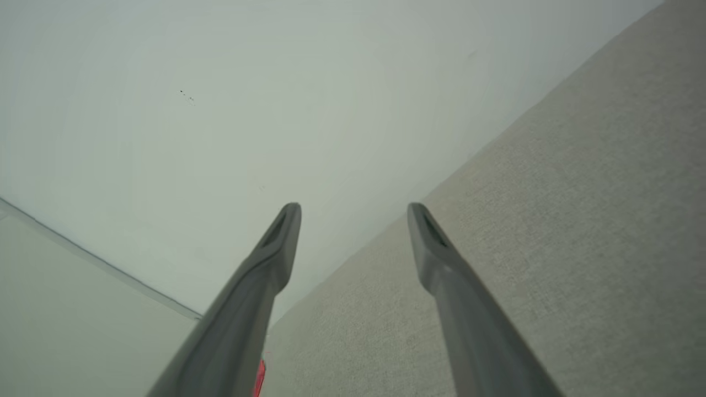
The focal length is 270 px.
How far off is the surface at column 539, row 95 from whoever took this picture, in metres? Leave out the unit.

0.525

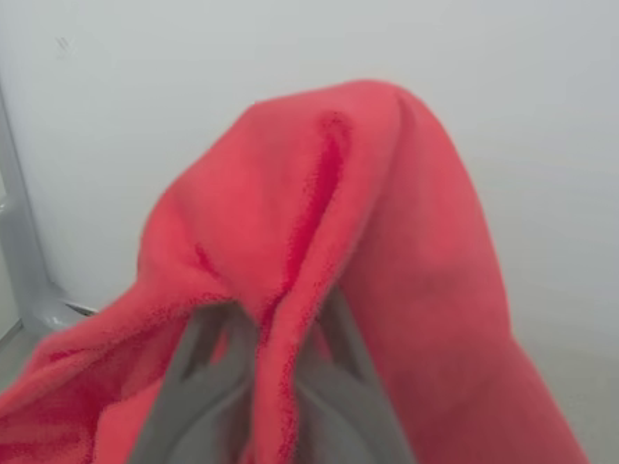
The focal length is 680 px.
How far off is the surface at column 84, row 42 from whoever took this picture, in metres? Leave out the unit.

0.676

